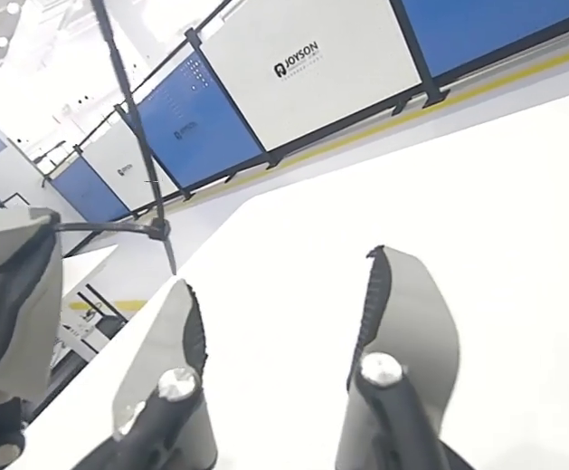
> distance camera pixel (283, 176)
2.8 m
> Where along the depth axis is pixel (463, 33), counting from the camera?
2.1 m
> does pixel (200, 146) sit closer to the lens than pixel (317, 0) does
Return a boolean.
false
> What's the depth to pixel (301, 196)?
0.6 m
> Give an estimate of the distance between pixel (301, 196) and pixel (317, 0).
2.1 m
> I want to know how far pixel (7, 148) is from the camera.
4.8 m
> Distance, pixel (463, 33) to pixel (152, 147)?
2.7 m
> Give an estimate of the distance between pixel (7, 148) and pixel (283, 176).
3.8 m
